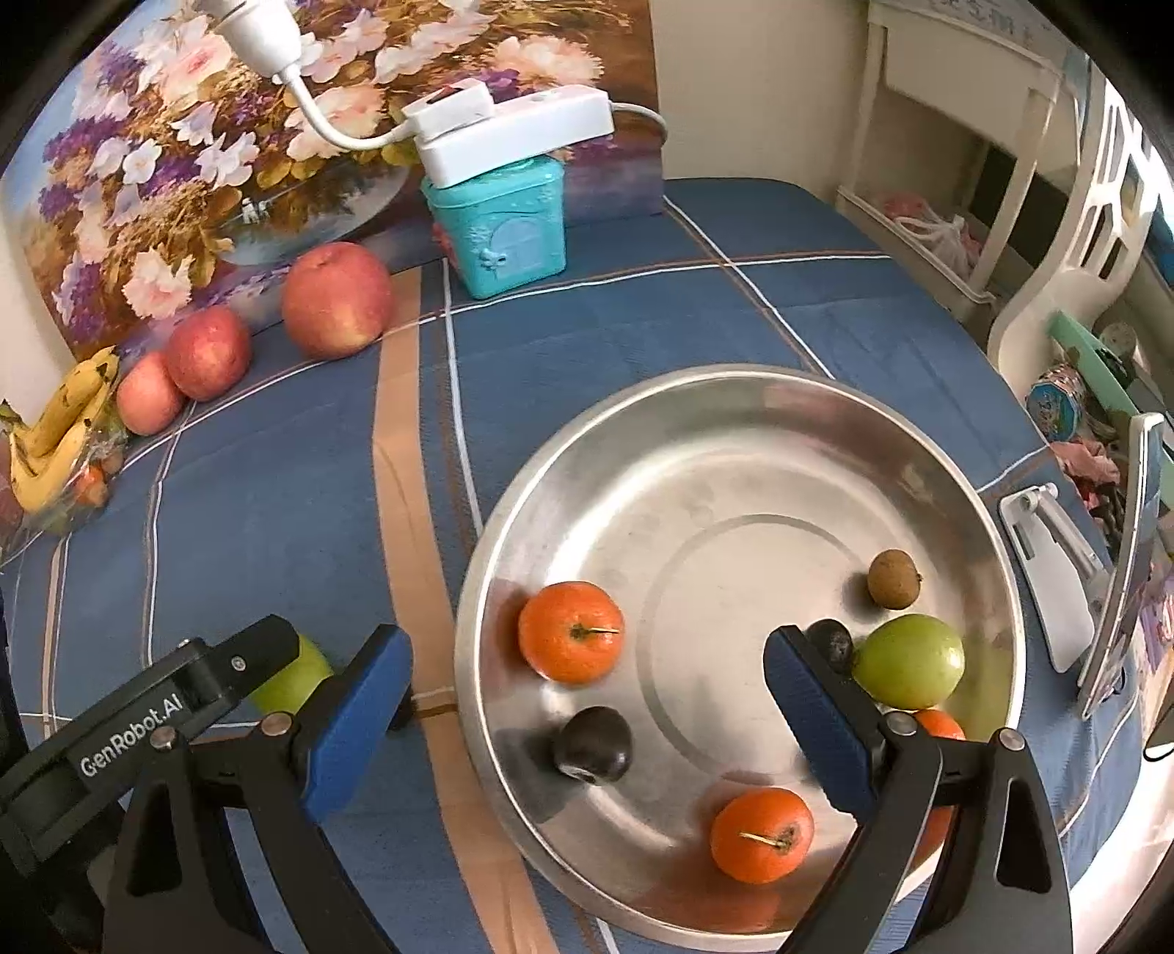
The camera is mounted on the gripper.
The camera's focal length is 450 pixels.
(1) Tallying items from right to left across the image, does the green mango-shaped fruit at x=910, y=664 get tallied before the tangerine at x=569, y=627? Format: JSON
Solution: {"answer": "yes"}
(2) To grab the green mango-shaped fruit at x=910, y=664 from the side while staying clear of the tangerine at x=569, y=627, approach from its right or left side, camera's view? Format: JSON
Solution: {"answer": "right"}
